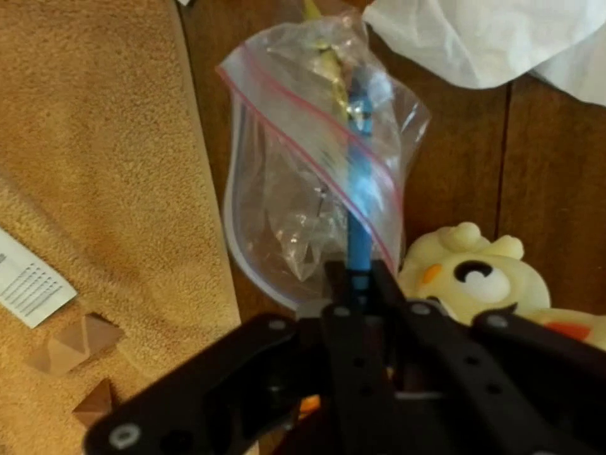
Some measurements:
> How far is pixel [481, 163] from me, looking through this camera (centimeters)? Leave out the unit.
26.4
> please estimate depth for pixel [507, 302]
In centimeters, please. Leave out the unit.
19.1
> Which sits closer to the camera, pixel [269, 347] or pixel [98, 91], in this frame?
pixel [269, 347]
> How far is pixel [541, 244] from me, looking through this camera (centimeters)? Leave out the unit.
28.1
